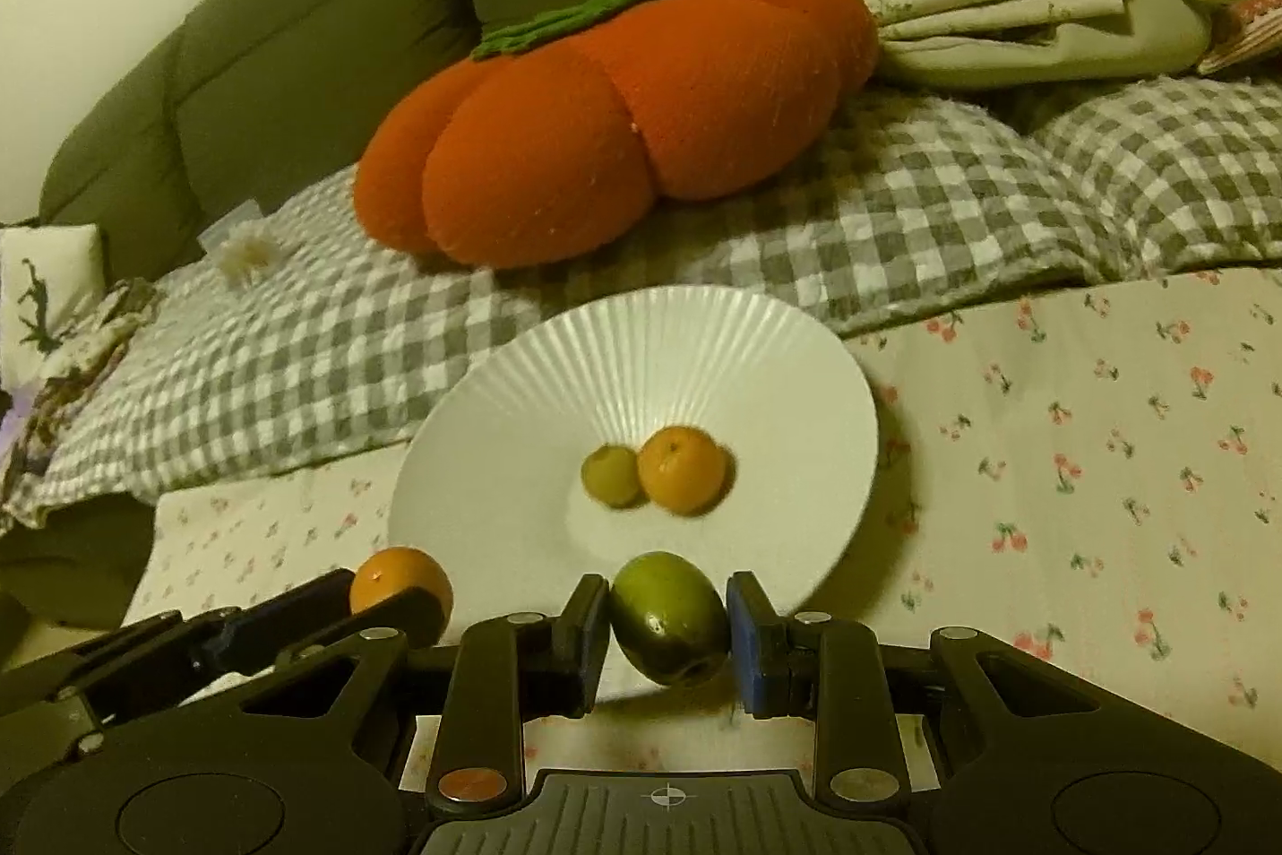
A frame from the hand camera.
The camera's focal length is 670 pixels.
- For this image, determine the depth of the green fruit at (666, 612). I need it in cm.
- 12.7 cm
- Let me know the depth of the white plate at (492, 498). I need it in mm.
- 294 mm
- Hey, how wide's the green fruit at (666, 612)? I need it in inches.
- 0.9 in
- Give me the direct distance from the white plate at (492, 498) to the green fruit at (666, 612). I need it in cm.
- 18.5 cm
